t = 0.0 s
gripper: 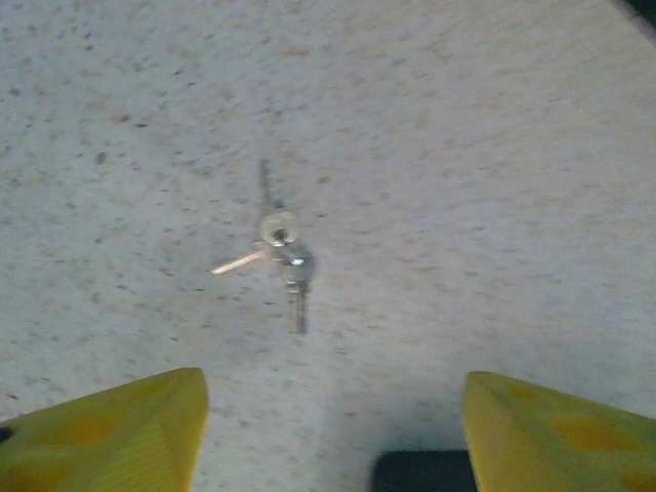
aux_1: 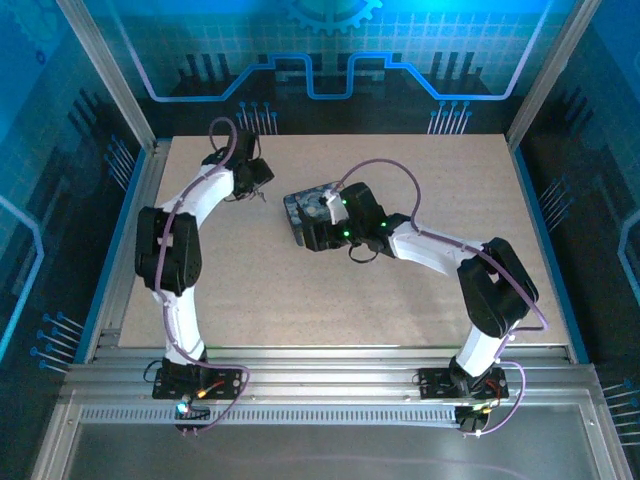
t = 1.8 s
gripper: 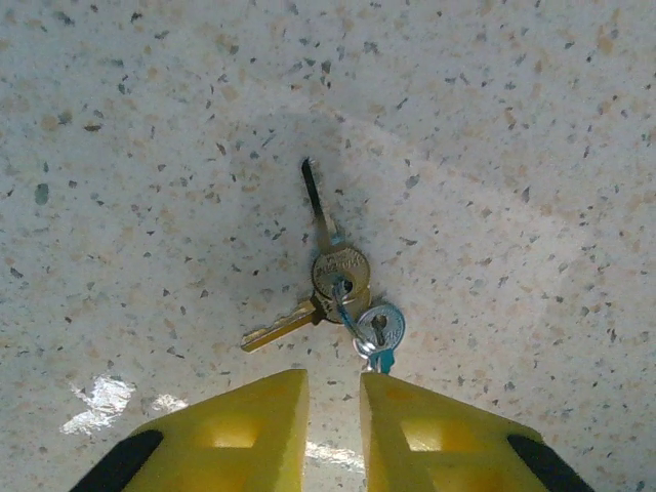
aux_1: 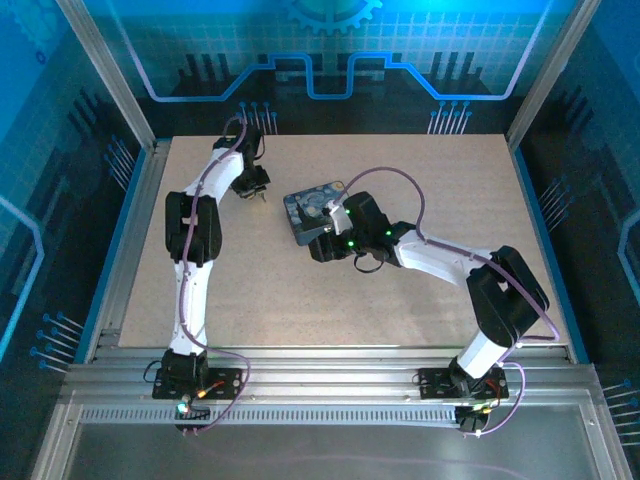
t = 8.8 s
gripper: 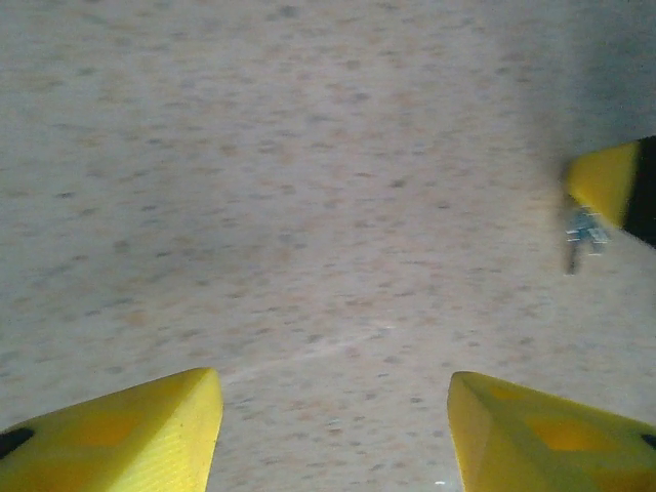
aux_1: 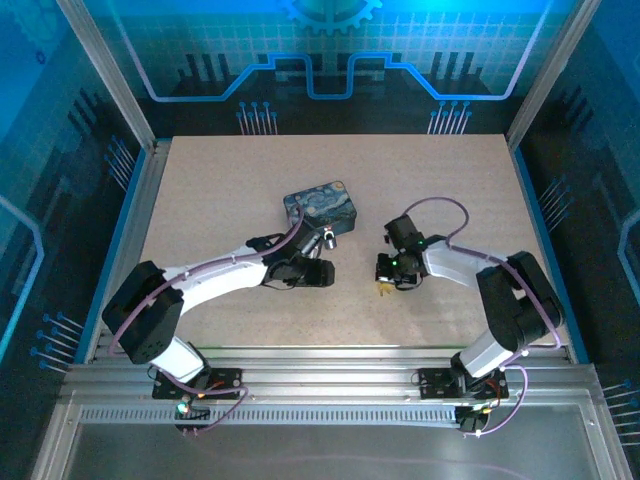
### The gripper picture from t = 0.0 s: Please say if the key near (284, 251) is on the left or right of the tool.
Left.

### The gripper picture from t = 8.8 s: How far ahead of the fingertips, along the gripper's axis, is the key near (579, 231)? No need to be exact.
12 centimetres.

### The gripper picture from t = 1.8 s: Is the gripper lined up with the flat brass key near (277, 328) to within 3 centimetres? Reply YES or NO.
YES.

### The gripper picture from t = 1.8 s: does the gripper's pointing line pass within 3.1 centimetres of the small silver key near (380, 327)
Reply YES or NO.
YES.

